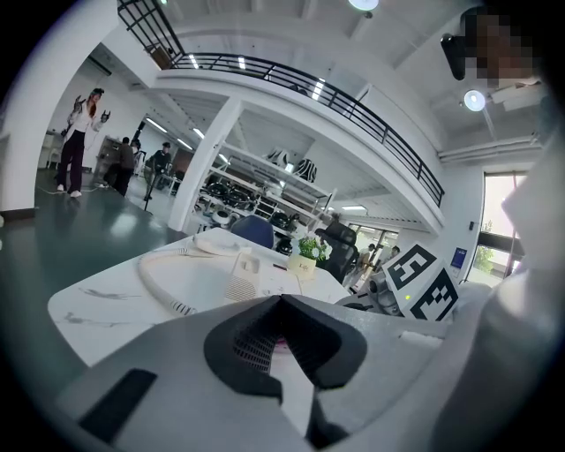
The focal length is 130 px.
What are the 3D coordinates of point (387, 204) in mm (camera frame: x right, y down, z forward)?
(3000, -658, 3174)

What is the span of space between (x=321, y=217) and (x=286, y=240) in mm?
696

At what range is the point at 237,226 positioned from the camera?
4.050 feet

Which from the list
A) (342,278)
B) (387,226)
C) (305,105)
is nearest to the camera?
(342,278)

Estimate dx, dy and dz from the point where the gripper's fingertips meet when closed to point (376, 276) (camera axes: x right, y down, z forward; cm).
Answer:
(12.0, 1.3, 4.1)

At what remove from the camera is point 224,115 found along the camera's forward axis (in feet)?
5.291

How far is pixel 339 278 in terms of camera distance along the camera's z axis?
1.266 m

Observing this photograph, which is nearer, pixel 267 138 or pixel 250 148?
pixel 267 138

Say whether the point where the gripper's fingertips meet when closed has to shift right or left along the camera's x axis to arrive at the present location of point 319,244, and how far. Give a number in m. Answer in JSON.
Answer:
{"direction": "right", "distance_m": 0.151}

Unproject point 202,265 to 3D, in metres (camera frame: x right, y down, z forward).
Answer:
(-0.200, 0.097, 0.305)

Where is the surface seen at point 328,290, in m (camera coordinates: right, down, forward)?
(0.202, 0.266, 0.519)

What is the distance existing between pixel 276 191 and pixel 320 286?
168.8 centimetres

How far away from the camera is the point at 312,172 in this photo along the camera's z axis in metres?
2.024

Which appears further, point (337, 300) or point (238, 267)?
point (337, 300)

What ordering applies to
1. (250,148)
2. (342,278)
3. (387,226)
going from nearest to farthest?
1. (342,278)
2. (387,226)
3. (250,148)

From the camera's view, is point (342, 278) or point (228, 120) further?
point (228, 120)

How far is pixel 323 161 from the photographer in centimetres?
287.1

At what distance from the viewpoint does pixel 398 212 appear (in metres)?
3.152

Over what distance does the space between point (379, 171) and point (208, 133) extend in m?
2.835

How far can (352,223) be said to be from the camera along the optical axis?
14.934 ft

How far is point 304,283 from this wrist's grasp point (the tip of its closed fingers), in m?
0.422

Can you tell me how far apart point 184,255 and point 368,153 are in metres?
2.655

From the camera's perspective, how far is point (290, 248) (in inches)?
83.76

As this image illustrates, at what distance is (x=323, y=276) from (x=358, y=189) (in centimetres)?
355.5

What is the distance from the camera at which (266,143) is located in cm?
338.8

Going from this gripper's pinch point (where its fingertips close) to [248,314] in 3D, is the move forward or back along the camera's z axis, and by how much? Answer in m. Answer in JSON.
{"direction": "back", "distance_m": 0.036}

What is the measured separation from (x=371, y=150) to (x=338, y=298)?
8.096 ft
